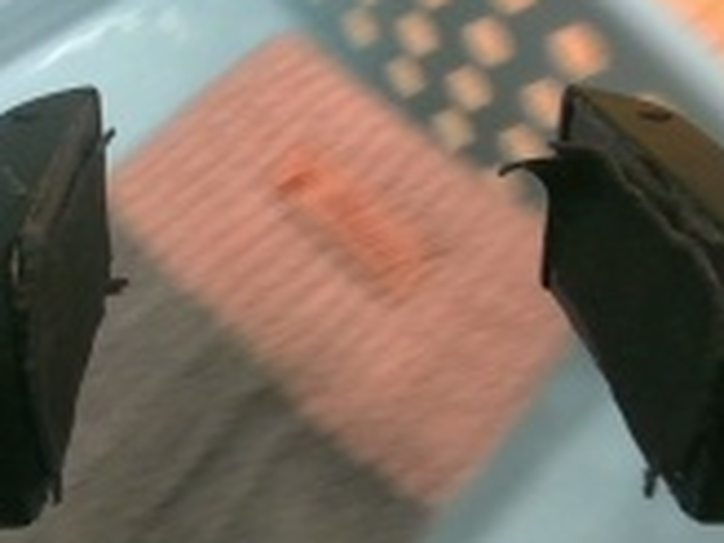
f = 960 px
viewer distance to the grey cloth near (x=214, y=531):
17.6 cm
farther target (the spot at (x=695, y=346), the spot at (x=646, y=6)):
the spot at (x=646, y=6)
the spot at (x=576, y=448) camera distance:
19.9 cm
